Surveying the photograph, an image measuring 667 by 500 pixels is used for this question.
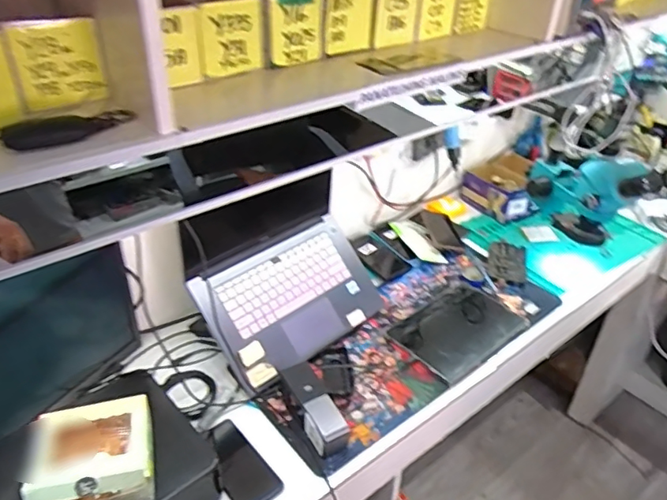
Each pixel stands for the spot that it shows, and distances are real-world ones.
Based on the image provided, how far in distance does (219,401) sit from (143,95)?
1.686 ft

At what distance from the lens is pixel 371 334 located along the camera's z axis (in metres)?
1.059

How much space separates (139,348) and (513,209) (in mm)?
960

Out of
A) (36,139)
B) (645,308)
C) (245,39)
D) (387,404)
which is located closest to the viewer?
(36,139)

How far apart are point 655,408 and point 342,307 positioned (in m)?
1.360

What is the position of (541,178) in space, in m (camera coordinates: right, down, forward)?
(0.476, -0.164, 1.226)

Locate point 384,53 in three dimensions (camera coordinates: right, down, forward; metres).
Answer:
(0.080, -0.312, 0.847)

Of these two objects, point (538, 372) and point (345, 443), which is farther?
point (538, 372)

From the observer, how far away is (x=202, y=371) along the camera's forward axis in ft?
3.089

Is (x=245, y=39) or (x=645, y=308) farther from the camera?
(x=645, y=308)

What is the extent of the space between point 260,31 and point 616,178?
79.9cm

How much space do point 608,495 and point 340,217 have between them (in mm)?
1171

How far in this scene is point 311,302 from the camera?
1015 millimetres

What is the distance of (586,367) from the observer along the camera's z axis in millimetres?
1741

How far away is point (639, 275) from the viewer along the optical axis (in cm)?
135.5

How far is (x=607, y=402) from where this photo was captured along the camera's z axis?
72.16 inches

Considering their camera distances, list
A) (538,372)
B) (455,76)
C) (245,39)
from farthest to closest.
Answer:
(538,372)
(455,76)
(245,39)

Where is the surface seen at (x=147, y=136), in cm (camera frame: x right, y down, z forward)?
(-18.5, -11.3, 53.0)

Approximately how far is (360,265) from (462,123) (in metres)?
0.526

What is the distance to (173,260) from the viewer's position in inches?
36.05

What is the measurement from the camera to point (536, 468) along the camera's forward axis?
5.459 ft

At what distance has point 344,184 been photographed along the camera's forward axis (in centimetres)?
122.9
